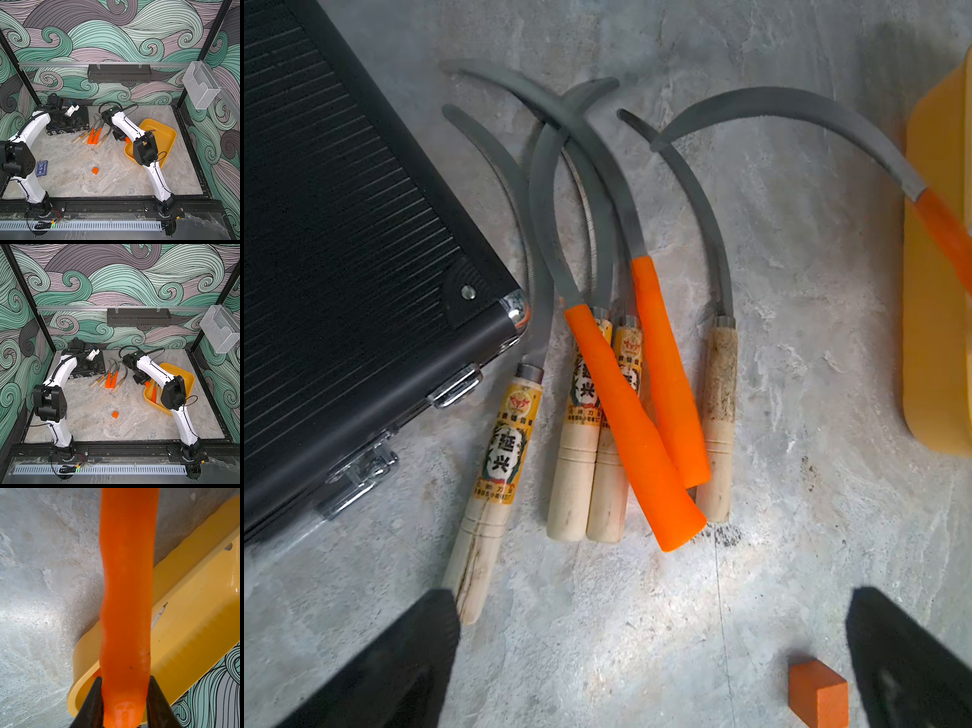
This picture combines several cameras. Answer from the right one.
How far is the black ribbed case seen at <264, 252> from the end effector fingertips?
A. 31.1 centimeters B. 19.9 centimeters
B
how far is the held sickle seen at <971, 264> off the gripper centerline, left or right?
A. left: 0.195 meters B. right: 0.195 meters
B
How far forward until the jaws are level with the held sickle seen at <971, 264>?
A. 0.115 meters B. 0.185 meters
B
